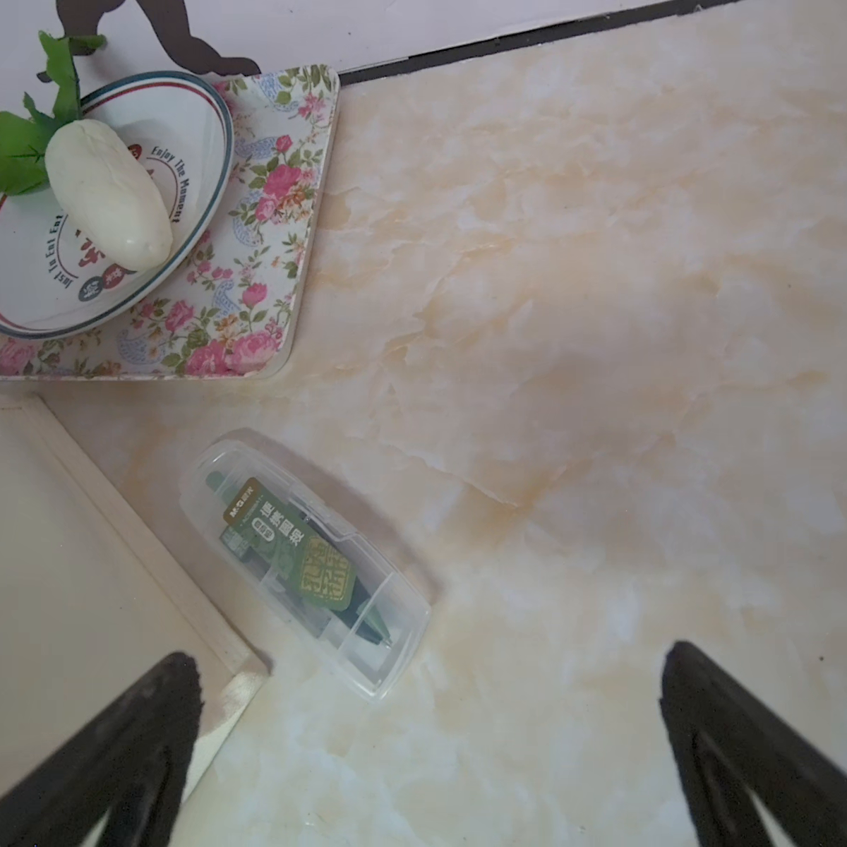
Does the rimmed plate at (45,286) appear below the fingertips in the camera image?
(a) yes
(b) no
(b)
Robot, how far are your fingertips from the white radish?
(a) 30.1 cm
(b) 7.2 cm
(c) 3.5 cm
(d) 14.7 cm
(a)
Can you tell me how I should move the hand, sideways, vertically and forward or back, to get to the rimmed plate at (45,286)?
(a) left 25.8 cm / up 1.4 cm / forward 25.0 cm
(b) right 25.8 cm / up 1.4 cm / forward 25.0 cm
(a)
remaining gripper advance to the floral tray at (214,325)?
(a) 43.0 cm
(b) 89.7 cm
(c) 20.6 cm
(c)
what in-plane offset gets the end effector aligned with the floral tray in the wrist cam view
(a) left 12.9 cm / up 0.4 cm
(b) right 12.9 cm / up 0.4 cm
(a)
